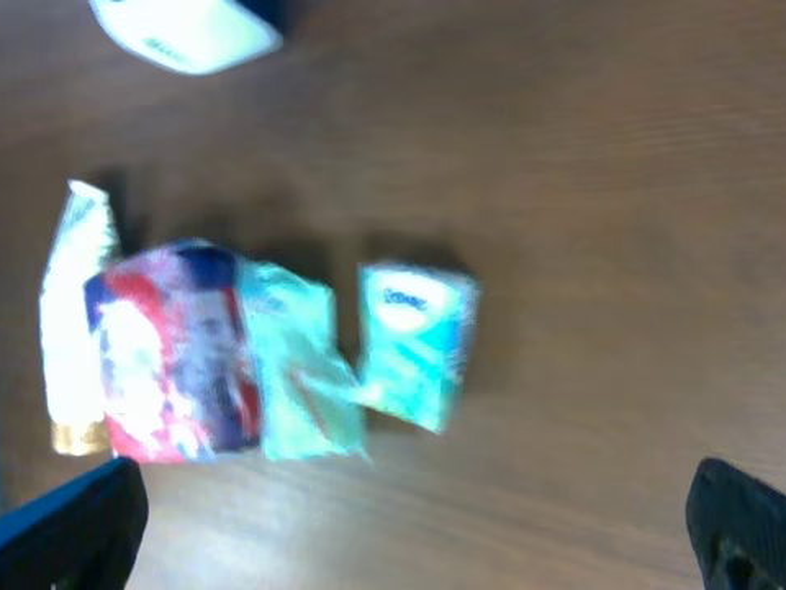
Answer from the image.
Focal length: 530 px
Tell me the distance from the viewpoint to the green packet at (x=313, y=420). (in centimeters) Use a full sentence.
The depth of the green packet at (x=313, y=420) is 29cm.
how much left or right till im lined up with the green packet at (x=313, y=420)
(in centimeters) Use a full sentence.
The side offset from the fingertips to the green packet at (x=313, y=420) works out to 5cm left.
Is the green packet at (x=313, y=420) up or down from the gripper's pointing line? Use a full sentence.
To aim directly at the green packet at (x=313, y=420), the end effector must shift, in its own frame, down.
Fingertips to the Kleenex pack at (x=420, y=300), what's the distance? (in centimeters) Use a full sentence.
The Kleenex pack at (x=420, y=300) is located 16cm from the end effector's fingertips.
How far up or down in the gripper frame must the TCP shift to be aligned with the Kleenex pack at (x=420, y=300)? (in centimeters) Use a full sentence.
The up/down move of the end effector in its own frame that lines it up with the Kleenex pack at (x=420, y=300) is 4cm down.
